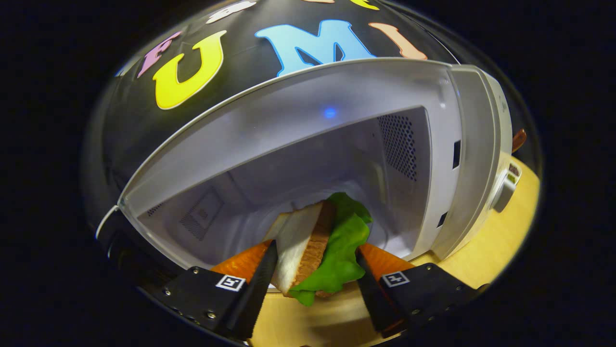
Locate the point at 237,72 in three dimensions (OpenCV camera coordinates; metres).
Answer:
(-0.198, -0.329, 0.299)

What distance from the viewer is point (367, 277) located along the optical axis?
7.1cm

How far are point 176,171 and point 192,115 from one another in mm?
404

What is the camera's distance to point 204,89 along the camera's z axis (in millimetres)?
283

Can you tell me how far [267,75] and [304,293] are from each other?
0.48m

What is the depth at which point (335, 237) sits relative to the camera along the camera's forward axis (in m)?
0.11

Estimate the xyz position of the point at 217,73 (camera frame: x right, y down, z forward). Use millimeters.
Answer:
(-253, -327, 274)

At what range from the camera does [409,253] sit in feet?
0.44

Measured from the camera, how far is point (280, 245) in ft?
0.40

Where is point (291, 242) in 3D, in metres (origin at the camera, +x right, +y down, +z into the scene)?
(-0.015, 0.062, 0.117)

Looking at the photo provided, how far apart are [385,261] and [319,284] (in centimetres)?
4.8

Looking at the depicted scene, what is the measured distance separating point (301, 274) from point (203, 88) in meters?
0.49

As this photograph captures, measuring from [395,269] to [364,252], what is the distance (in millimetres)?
32

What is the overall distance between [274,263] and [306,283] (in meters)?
0.03

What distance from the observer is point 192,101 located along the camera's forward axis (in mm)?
295

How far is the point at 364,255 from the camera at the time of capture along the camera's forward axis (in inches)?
3.65

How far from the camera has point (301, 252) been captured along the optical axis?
10.1cm

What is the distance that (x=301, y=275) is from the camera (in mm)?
88
